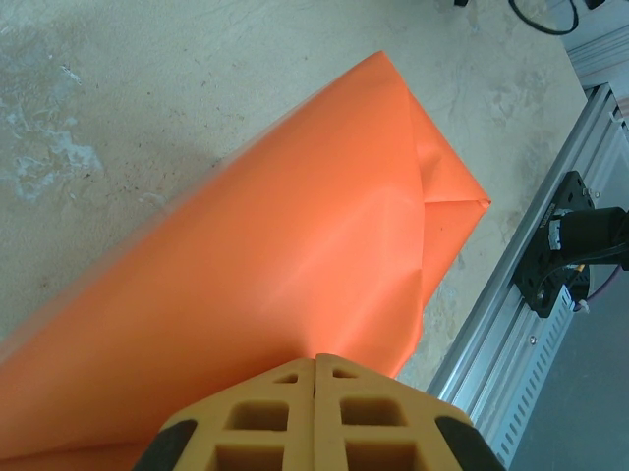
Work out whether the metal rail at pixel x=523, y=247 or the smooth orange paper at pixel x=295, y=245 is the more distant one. The metal rail.
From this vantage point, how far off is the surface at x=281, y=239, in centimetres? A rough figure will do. 9 centimetres.
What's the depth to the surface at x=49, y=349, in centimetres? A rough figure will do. 7 centimetres.
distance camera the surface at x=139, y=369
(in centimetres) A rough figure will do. 8 centimetres.
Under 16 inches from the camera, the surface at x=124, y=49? Yes.
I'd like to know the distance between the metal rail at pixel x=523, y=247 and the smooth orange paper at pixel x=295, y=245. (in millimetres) 402 millimetres.
